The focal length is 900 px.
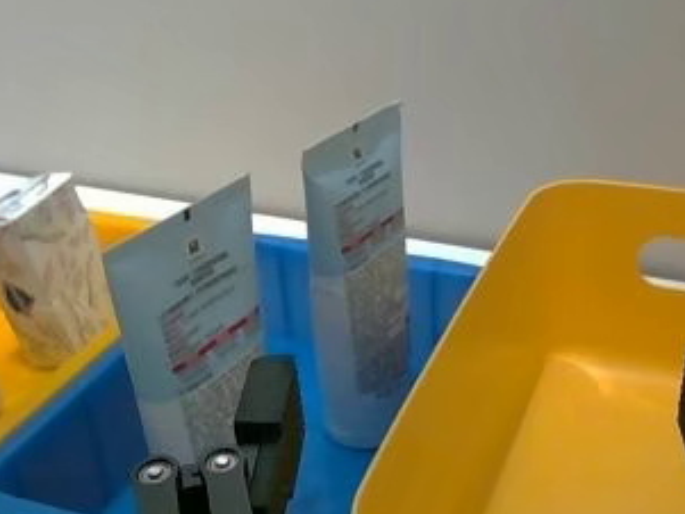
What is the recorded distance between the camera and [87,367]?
42.8 cm

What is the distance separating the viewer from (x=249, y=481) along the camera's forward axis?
0.493 feet

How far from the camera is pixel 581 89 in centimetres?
55.1

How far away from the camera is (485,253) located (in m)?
0.633

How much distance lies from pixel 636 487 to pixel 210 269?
0.226 meters

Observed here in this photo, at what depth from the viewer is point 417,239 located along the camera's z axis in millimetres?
661

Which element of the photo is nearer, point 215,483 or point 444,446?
point 215,483

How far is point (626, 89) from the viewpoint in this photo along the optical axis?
21.11 inches

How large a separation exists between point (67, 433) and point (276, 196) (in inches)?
13.13

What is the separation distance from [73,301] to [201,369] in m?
0.209

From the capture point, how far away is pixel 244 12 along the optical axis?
25.26 inches

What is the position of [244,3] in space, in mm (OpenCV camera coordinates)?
(-66, -177, 638)

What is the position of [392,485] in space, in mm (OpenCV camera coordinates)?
(17, 74, 290)

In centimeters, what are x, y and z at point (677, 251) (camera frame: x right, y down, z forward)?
(21.9, -0.4, 56.5)

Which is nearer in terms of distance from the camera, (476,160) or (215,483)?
(215,483)

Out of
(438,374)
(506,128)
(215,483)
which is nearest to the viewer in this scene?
(215,483)

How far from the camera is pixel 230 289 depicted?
1.147 ft

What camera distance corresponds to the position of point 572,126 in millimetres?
567

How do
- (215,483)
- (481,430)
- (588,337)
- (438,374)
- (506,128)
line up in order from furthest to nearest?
(506,128) > (588,337) > (481,430) > (438,374) > (215,483)

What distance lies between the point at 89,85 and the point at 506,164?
1.130 feet

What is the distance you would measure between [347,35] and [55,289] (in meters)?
0.252

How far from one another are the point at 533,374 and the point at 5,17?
516mm

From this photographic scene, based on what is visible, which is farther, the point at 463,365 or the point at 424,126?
the point at 424,126
